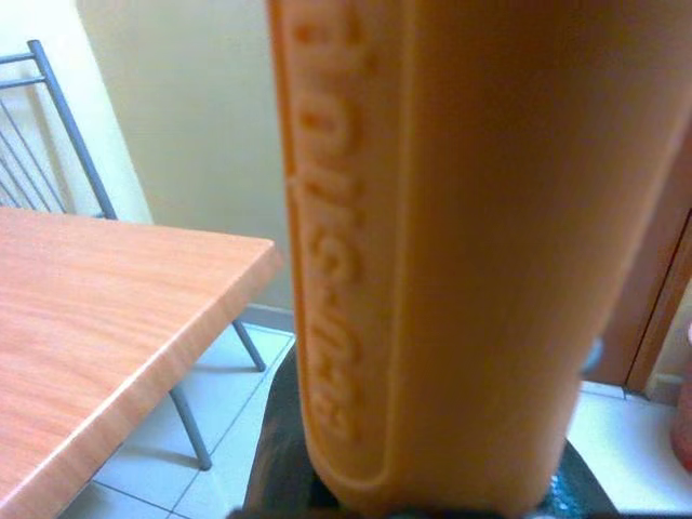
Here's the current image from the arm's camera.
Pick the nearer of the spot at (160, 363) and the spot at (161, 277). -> The spot at (160, 363).
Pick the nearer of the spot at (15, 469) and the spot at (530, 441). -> The spot at (530, 441).
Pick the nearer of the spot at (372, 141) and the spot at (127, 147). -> The spot at (372, 141).
